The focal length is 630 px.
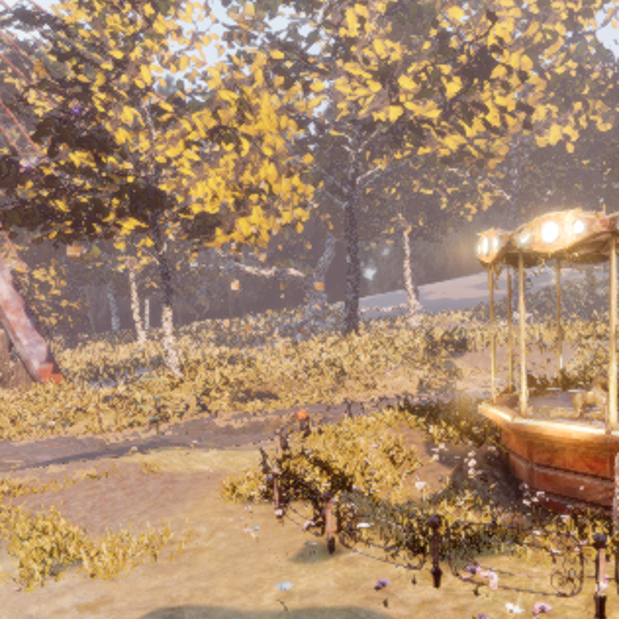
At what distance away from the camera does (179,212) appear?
91.8 feet

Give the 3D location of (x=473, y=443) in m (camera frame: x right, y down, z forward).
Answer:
(4.04, 3.37, 15.09)

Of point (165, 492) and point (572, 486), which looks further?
point (165, 492)

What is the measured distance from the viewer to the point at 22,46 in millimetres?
64128

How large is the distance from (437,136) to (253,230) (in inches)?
735

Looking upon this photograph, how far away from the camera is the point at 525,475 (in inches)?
491

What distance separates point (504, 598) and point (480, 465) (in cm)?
653

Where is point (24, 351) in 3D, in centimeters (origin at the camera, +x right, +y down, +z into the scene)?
(-1566, 253, 3463)

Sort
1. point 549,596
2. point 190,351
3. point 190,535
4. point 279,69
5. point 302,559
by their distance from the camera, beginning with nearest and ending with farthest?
point 549,596 < point 302,559 < point 190,535 < point 279,69 < point 190,351

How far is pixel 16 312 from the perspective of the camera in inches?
1350

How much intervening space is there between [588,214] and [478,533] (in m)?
5.59

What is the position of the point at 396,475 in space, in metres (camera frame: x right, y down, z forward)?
(1.92, 3.69, 13.36)

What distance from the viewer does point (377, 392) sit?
30.8 metres

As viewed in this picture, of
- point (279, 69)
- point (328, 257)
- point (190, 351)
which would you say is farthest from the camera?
point (328, 257)

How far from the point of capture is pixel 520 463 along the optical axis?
12800 millimetres

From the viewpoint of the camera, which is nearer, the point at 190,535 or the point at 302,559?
the point at 302,559

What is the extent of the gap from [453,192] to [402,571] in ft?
184

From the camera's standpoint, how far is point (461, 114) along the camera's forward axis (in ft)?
133

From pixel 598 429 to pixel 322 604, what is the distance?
5.85 m

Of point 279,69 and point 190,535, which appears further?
point 279,69

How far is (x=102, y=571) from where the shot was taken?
349 inches

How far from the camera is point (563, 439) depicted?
37.0ft

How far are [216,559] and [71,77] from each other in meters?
24.0
